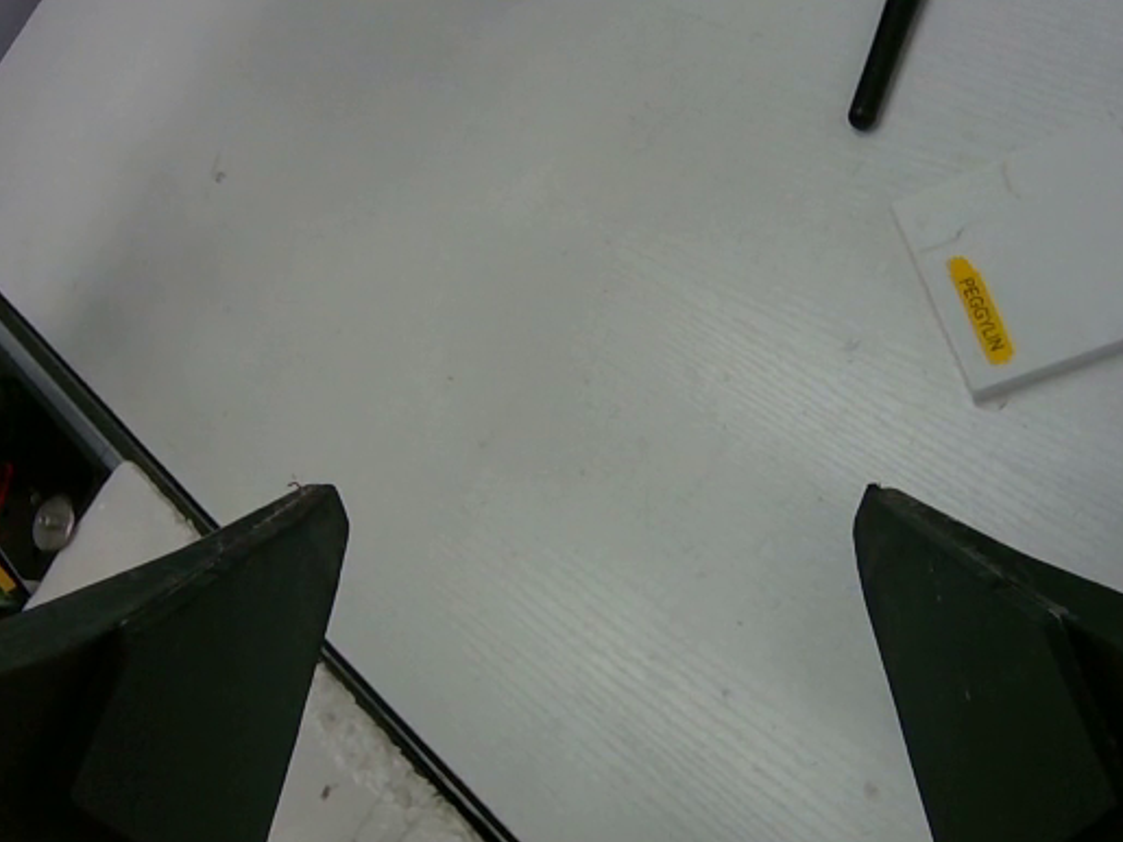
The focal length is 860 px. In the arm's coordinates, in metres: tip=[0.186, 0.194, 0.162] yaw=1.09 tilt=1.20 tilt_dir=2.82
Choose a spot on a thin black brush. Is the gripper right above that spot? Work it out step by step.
Thin black brush: at (906, 5)
Where the gripper would land: (794, 581)
Error right in the image ≈ 0.062 m
Error up in the image ≈ 0.210 m
Image right, in the arm's axes = (cos(yaw), sin(yaw)) = (cos(1.09), sin(1.09)) = (0.462, 0.887)
Image up, in the arm's axes = (-sin(yaw), cos(yaw)) = (-0.887, 0.462)
Move = error right × image right + error up × image up = 0.062 × (0.462, 0.887) + 0.210 × (-0.887, 0.462) = (-0.158, 0.152) m
Target = tip + move = (0.186, 0.194) + (-0.158, 0.152) = (0.028, 0.346) m
Distance to move = √((-0.158)² + 0.152²) = 0.219 m
Lined up (within 0.02 m)? 0.219 ≥ 0.02, so no
